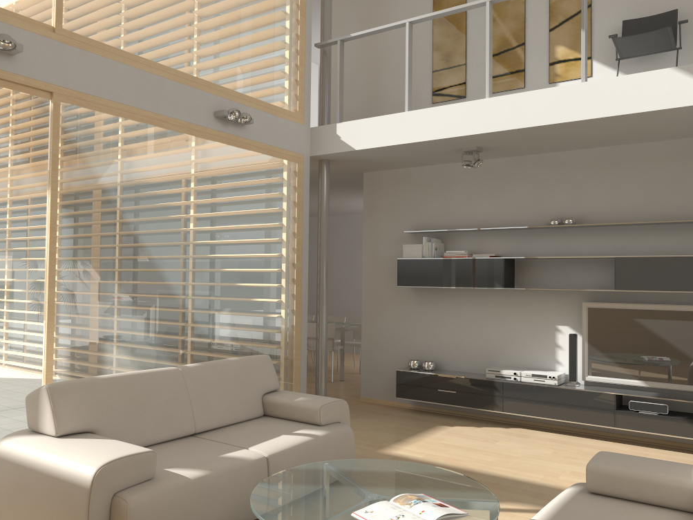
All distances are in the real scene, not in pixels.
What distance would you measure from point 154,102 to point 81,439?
2.69m

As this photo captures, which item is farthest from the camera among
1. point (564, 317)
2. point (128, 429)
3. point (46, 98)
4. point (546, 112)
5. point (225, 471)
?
point (564, 317)

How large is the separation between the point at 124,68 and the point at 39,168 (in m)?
1.03

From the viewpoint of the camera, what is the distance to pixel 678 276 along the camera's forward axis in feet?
16.8

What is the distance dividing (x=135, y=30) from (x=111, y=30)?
21 cm

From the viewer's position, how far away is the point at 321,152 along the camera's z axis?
629cm

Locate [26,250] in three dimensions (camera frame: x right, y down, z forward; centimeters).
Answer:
(-207, -6, 397)

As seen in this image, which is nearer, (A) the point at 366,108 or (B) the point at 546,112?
(B) the point at 546,112

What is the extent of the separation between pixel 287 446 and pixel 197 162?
258 centimetres

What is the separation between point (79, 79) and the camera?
4256 millimetres

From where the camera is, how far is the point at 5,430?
384 cm

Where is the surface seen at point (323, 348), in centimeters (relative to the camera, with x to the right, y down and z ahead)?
(-25, 93, 646)

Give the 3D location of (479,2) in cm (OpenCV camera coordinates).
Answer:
(117, -227, 541)

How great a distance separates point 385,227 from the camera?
23.3ft

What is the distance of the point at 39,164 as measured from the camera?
404cm

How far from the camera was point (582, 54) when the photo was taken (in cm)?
489

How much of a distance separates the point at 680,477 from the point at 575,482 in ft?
5.87

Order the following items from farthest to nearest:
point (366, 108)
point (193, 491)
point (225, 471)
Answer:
1. point (366, 108)
2. point (225, 471)
3. point (193, 491)

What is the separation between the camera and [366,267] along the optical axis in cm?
724

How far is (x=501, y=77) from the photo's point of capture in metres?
6.36

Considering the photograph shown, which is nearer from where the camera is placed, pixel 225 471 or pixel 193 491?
pixel 193 491

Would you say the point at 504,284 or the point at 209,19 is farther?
the point at 504,284

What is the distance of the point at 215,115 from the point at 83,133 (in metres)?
1.27
